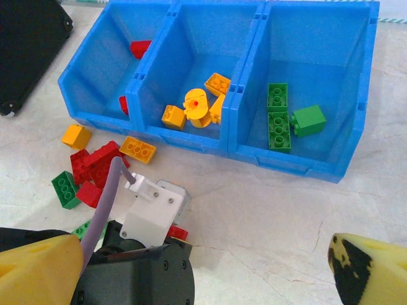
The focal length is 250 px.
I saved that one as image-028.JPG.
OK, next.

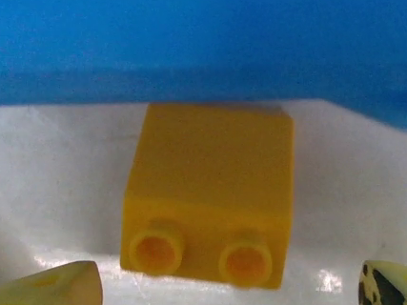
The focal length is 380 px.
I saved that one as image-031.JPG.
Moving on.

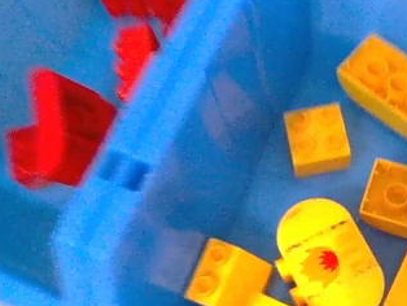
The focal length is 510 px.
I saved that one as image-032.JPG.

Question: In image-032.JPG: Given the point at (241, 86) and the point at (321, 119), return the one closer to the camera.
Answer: The point at (241, 86)

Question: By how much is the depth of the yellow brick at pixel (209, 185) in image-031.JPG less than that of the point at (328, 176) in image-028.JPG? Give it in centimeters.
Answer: 25.2cm

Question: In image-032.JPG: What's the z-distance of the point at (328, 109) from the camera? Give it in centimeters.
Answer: About 27.8cm

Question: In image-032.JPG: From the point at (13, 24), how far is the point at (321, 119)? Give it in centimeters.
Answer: About 18.1cm

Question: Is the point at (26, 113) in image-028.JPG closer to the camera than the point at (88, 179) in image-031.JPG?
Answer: No

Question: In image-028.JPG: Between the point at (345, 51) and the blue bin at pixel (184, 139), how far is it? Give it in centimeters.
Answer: About 29.8cm

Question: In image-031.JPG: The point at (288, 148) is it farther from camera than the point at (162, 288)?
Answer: No

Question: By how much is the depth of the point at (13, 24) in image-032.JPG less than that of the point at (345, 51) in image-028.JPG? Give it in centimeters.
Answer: 9.0cm

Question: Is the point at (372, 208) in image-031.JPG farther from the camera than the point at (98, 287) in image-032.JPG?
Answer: No

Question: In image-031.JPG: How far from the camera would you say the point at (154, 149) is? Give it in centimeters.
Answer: About 7.8cm

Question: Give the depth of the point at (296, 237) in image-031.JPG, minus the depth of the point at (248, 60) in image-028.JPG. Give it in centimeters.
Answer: -24.4cm

